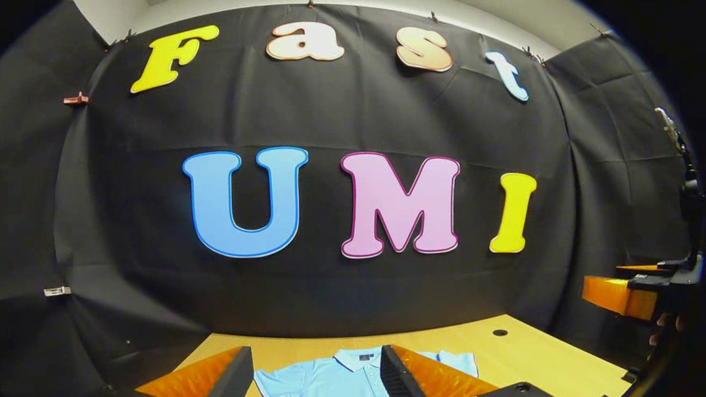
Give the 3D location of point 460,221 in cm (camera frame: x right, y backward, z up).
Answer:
(31.8, -71.2, -6.5)

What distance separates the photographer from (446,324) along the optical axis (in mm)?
721

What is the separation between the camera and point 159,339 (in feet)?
1.727

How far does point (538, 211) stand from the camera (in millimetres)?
770

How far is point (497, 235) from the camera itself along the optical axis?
73.2 centimetres

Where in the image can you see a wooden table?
[528,350]

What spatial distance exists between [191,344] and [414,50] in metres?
1.372

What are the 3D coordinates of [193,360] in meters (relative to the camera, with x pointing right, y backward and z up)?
(-0.419, -0.462, -0.482)

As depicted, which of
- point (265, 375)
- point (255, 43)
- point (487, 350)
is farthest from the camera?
point (255, 43)

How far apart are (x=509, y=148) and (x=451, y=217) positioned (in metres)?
0.382

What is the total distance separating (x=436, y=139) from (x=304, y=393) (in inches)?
32.26

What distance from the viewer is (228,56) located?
0.649 meters

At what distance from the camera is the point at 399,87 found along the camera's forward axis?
0.725 metres

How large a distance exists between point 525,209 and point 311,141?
739 millimetres

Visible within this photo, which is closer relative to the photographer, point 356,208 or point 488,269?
point 356,208

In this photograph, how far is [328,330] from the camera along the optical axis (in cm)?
67.9

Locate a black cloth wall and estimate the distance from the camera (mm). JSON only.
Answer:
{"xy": [318, 285], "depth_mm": 659}

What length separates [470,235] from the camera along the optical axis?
719mm

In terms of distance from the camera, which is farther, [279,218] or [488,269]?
[488,269]
